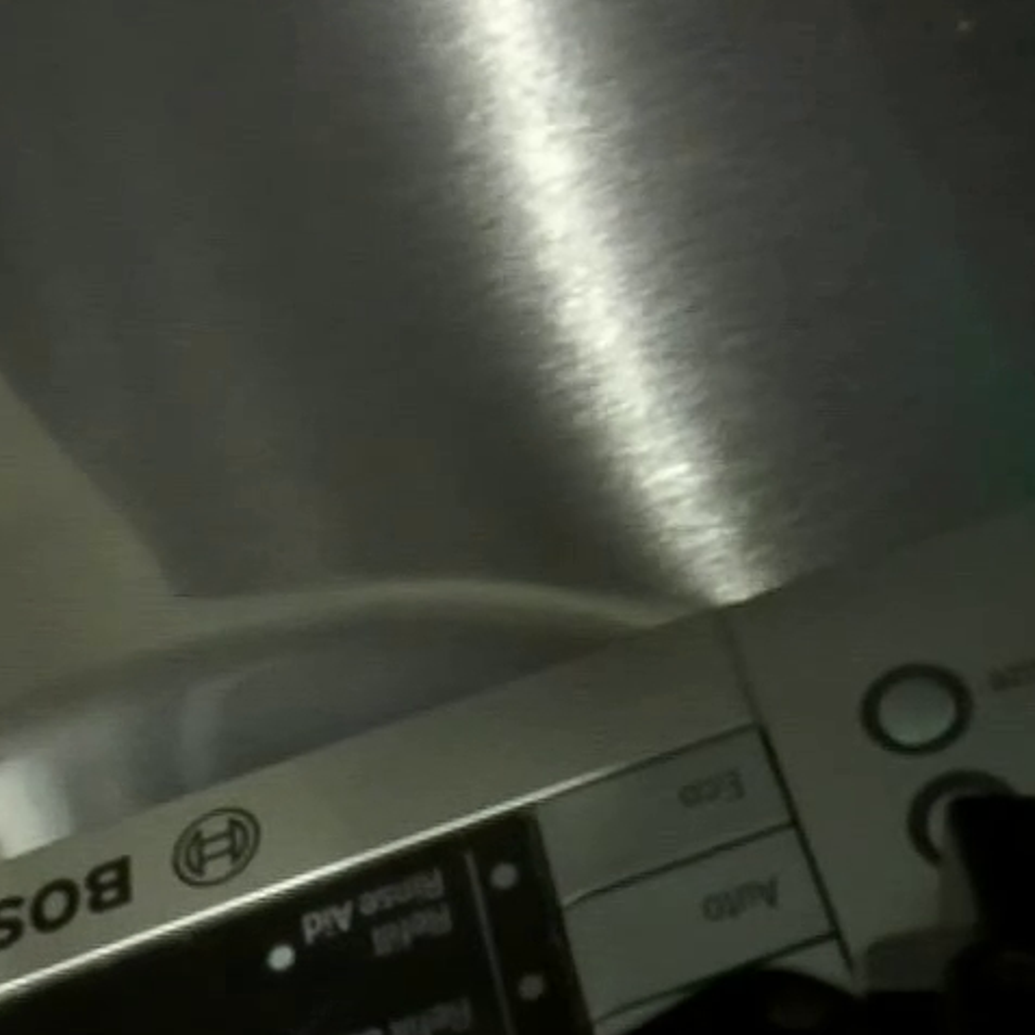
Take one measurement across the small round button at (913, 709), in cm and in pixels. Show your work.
Actual span ≈ 1.3 cm
Opposite edges: (862, 709), (970, 709)
Span in pixels = 970 − 862 = 108 px
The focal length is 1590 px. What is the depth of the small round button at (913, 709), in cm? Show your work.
Distance = focal length × actual span ÷ span in pixels = 1590 × 1.3 ÷ 108 = 19.1 cm
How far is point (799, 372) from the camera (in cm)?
25.7
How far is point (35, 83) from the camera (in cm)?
38.7
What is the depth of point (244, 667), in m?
0.246
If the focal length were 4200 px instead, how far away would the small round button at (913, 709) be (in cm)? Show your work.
Distance = focal length × actual span ÷ span in pixels = 4200 × 1.3 ÷ 108 = 50.6 cm
